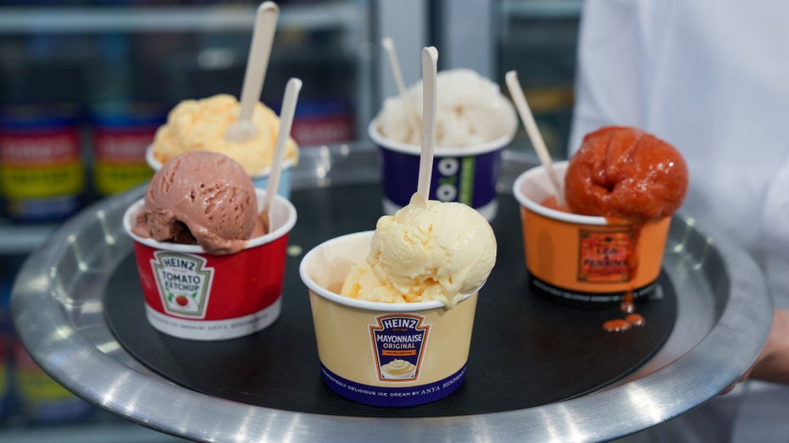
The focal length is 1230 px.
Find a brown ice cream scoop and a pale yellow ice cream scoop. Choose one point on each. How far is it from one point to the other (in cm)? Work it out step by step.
Brown ice cream scoop: pixel (200, 203), depth ≈ 65.1 cm
Pale yellow ice cream scoop: pixel (425, 255), depth ≈ 58.4 cm
Difference in the image plane ≈ 12.1 cm
Depth difference = 65.1 - 58.4 = 6.7 cm
Straight-line distance = √(difference in the image plane² + depth difference²) = √(12.1² + 6.7²) = 13.8 cm
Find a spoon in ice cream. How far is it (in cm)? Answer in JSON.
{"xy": [427, 124], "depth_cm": 59.3}
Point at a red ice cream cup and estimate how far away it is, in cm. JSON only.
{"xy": [213, 280], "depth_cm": 66.1}
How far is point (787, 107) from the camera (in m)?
0.80
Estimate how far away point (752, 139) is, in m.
0.82
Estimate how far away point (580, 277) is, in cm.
70.0
